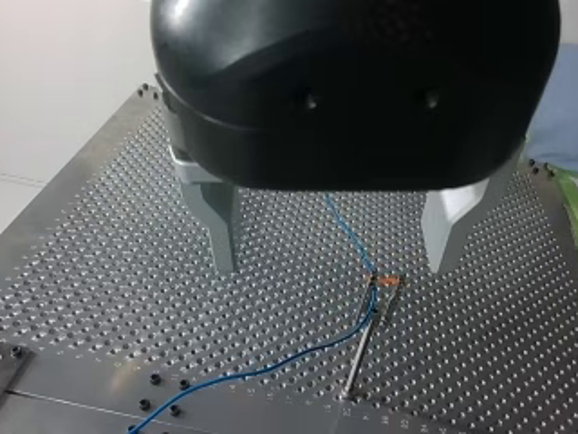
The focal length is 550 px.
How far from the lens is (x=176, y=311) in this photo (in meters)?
0.63

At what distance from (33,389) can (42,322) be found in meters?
0.09

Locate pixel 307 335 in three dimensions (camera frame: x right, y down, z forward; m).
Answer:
(0.022, 0.137, 0.630)

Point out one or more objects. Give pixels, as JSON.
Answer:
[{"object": "leaning post", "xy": [363, 344]}, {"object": "blue cable", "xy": [282, 362]}]

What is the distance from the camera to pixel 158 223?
29.83 inches

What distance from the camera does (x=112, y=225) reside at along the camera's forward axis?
2.433 feet

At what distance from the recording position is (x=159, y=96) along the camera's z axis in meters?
1.07

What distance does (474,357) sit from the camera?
2.101 feet

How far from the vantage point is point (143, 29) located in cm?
152.5

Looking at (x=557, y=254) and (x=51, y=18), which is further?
(x=51, y=18)

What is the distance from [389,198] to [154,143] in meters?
0.40

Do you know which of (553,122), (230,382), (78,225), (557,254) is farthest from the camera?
(553,122)

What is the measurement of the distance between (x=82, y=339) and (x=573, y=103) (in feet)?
3.71

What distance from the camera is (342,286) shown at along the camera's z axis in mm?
708

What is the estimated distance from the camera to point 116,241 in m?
0.72

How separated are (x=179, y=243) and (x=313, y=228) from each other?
194mm

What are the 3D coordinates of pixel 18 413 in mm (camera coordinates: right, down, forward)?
(-249, 181, 504)

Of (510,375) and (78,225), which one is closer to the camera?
(510,375)
